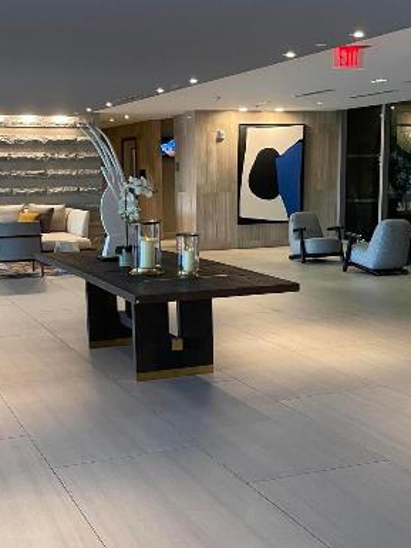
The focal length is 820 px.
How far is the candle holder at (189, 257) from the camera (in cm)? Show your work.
Edge pixels: (187, 232), (188, 277)
True span: about 31.0 cm
Span in pixels = sqrt((188 - 187)^2 + (277 - 232)^2) = 45 px
Depth = focal length * true span / span in pixels = 820 * 31.0 / 45 = 564.9 cm
